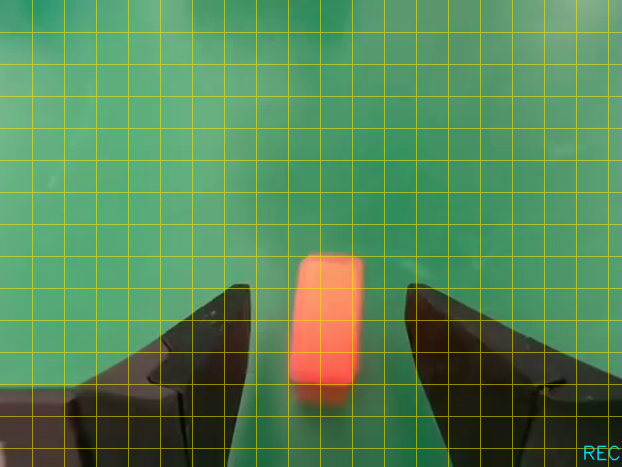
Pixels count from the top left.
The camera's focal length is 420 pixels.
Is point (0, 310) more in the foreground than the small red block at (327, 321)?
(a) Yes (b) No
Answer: (b) No
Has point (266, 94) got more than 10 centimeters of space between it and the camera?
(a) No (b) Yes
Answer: (b) Yes
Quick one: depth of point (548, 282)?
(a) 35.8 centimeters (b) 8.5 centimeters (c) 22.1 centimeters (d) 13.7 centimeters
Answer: (d) 13.7 centimeters
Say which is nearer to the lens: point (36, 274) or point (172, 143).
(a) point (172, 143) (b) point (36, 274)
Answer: (b) point (36, 274)
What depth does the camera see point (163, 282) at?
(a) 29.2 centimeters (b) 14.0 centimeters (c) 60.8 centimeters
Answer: (b) 14.0 centimeters
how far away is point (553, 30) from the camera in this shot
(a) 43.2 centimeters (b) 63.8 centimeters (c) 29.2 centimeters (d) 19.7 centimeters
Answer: (d) 19.7 centimeters
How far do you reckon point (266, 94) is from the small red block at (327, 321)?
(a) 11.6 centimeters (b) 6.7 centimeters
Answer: (a) 11.6 centimeters
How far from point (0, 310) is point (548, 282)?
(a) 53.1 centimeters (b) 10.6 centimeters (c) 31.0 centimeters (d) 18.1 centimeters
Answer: (d) 18.1 centimeters
